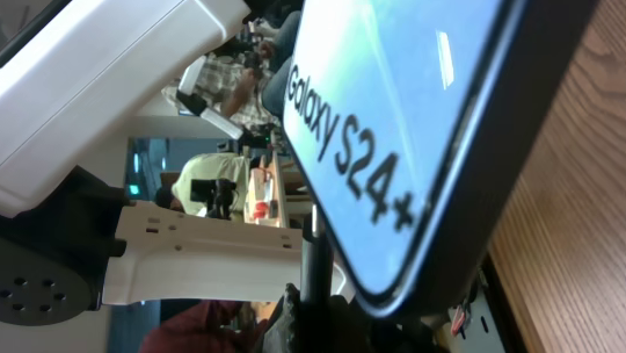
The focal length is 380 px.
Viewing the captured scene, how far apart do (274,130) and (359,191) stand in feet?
6.238

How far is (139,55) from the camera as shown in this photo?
0.616 feet

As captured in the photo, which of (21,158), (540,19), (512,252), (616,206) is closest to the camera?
(540,19)

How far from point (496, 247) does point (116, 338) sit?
3.778 m

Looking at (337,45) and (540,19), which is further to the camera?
(337,45)

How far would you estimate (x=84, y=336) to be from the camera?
3.255 metres

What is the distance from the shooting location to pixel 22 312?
24.3cm

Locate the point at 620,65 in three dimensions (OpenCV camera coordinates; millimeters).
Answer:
(226, -81, 266)

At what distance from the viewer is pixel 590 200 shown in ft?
0.944

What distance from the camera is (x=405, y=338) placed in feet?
4.542

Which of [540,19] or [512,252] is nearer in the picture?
[540,19]

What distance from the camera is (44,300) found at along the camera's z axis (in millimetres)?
242

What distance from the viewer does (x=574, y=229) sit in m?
0.301

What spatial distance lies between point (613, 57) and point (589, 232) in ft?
0.442

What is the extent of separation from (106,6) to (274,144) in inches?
68.99

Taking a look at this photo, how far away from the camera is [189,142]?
4.243 m

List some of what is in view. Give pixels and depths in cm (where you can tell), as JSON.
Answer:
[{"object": "phone", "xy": [414, 95], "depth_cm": 4.1}, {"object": "charger", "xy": [315, 272]}]

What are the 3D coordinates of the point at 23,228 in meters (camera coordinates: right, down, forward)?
(-0.169, 0.030, 0.224)
